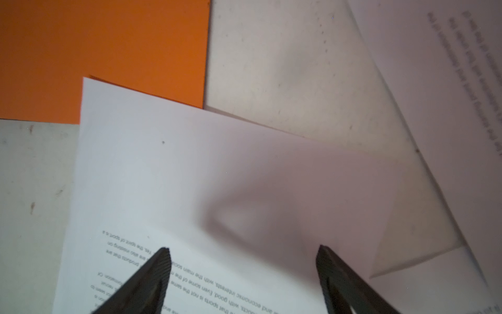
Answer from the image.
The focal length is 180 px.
Quick one: depth of the orange folder near (136, 44), in cm? 12.0
I need to point straight at the orange folder near (136, 44). How much left/right, how much up/down, in cm? left 7.0, then up 9.8
